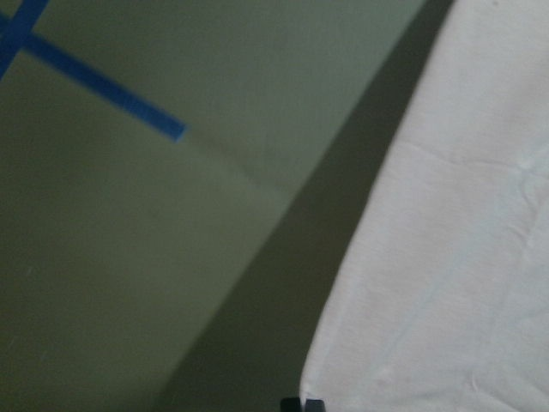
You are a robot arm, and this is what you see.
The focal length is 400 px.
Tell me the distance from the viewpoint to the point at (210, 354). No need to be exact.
22cm

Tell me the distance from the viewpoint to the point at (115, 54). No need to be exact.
21cm

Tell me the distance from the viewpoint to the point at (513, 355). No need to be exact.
23cm

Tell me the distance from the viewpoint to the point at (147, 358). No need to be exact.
22cm

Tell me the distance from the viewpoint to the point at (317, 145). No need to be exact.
22cm

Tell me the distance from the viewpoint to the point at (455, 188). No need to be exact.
22cm

